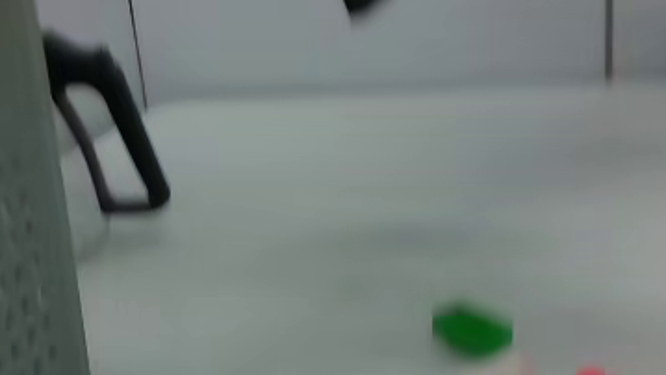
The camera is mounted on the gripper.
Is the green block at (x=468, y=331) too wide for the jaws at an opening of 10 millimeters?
yes
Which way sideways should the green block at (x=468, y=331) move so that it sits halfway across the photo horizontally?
left
